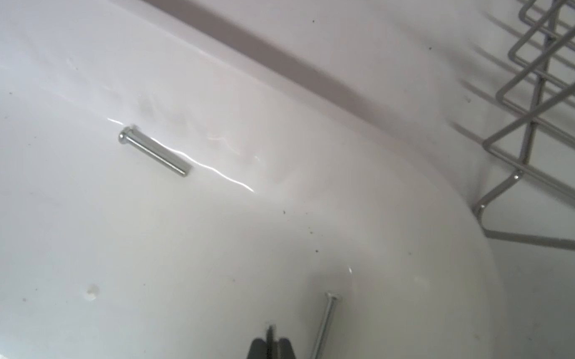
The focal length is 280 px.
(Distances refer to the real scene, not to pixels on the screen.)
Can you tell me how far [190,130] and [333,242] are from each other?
82 millimetres

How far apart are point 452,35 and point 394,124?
72 millimetres

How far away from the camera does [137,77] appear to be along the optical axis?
0.113 m

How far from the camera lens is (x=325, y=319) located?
0.415ft

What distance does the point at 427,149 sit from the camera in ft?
0.539

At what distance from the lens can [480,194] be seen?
6.53 inches

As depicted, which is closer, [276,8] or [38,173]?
[38,173]

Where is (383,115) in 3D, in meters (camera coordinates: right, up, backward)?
(0.052, 0.033, -0.162)

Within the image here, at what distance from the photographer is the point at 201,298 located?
0.118 meters

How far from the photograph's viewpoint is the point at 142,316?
112mm

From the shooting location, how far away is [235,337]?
11.9 cm

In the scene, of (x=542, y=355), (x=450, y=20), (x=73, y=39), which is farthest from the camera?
(x=450, y=20)

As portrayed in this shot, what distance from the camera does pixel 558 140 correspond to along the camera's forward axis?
0.186m

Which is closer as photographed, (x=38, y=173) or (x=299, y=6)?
(x=38, y=173)

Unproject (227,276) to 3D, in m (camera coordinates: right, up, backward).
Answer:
(-0.027, -0.041, -0.123)

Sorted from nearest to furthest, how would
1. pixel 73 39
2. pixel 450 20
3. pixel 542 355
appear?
pixel 73 39
pixel 542 355
pixel 450 20

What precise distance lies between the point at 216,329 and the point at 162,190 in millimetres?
62

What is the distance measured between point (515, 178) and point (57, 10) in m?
0.234

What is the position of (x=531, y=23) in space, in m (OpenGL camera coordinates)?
(0.158, 0.095, -0.201)

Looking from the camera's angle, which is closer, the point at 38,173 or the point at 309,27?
the point at 38,173

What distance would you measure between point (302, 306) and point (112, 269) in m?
0.084

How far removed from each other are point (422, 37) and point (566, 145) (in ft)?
0.356

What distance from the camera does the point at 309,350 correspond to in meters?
0.123
